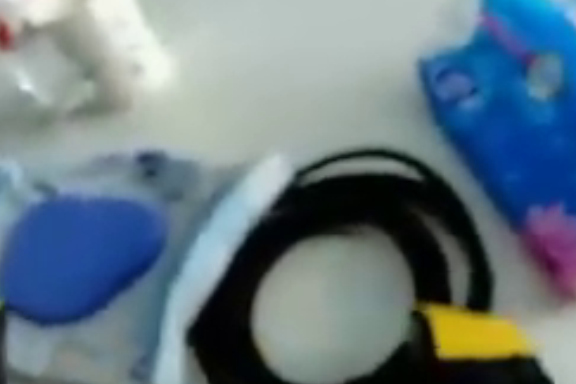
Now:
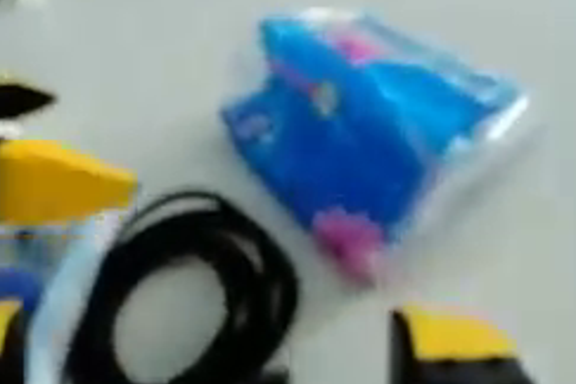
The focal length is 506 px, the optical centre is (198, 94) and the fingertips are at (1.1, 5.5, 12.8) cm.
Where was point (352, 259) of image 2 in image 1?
[569, 271]
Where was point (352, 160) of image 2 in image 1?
[571, 152]
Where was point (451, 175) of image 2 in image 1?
out of view
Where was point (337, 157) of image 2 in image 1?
[555, 146]
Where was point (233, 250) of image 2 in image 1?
[421, 230]
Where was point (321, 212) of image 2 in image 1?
[537, 207]
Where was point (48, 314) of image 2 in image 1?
[192, 270]
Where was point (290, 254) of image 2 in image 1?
[487, 247]
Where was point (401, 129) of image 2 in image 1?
out of view
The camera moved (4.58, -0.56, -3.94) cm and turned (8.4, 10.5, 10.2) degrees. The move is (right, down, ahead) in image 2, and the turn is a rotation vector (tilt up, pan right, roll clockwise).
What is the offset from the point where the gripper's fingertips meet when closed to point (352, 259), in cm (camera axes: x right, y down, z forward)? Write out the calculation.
In image 1: (569, 271)
Lens distortion: too large to triangulate
Depth ≈ 17.2 cm
Right of the camera ≈ 5.6 cm
Down from the camera ≈ 6.0 cm
From the fingertips = (right, down, depth) - fingertips = (5.6, 6.0, 17.2) - (1.1, 5.5, 12.8) = (4.5, 0.5, 4.4) cm
Would the fingertips close on that exact spot? no
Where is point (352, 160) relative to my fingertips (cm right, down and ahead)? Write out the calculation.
In image 1: (571, 152)
Lens distortion: too large to triangulate
Depth ≈ 20.1 cm
Right of the camera ≈ 6.3 cm
Down from the camera ≈ 2.7 cm
From the fingertips = (right, down, depth) - fingertips = (6.3, 2.7, 20.1) - (1.1, 5.5, 12.8) = (5.2, -2.8, 7.3) cm
Would the fingertips close on that exact spot? no
